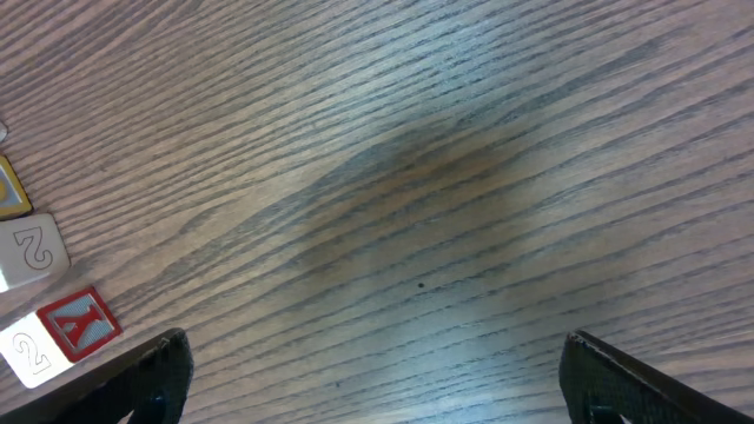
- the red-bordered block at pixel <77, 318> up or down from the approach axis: Down
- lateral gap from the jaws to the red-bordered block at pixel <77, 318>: Left: 5.6 in
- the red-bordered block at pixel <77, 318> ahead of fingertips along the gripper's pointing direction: 2.8 in
